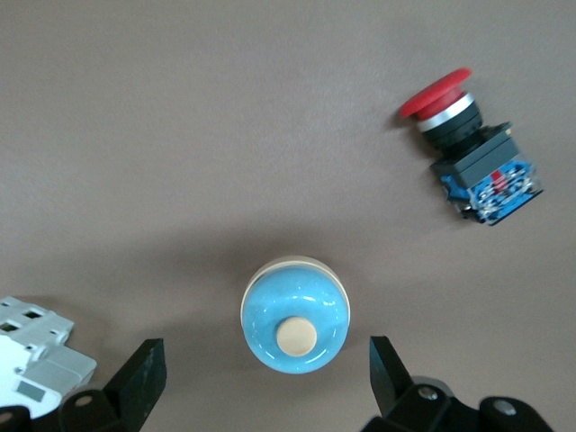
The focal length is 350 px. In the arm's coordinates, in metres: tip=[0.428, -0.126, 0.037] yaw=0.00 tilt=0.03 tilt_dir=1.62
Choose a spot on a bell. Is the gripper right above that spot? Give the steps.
Bell: pixel (296, 325)
Where the gripper would land: (268, 332)
Gap right in the image ≈ 0.015 m
Gap up in the image ≈ 0.006 m
Image right, in the arm's axes = (cos(yaw), sin(yaw)) = (cos(0.00), sin(0.00)) = (1.000, 0.000)
Image up, in the arm's axes = (-sin(yaw), cos(yaw)) = (0.000, 1.000)
Move = gap right × image right + gap up × image up = 0.015 × (1.000, 0.000) + 0.006 × (0.000, 1.000) = (0.015, 0.006) m
New position = tip + move = (0.428, -0.126) + (0.015, 0.006) = (0.443, -0.120) m
Length of the move = √(0.015² + 0.006²) = 0.016 m
Lined up (within 0.02 m)? 0.016 < 0.02, so yes
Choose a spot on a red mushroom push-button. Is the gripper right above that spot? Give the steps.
Red mushroom push-button: pixel (459, 152)
Where the gripper would land: (268, 332)
Gap right in the image ≈ 0.101 m
Gap up in the image ≈ 0.091 m
Image right, in the arm's axes = (cos(yaw), sin(yaw)) = (cos(0.00), sin(0.00)) = (1.000, 0.000)
Image up, in the arm's axes = (-sin(yaw), cos(yaw)) = (0.000, 1.000)
Move = gap right × image right + gap up × image up = 0.101 × (1.000, 0.000) + 0.091 × (0.000, 1.000) = (0.101, 0.091) m
New position = tip + move = (0.428, -0.126) + (0.101, 0.091) = (0.529, -0.035) m
Length of the move = √(0.101² + 0.091²) = 0.136 m
Lined up (within 0.02 m)? 0.136 ≥ 0.02, so no
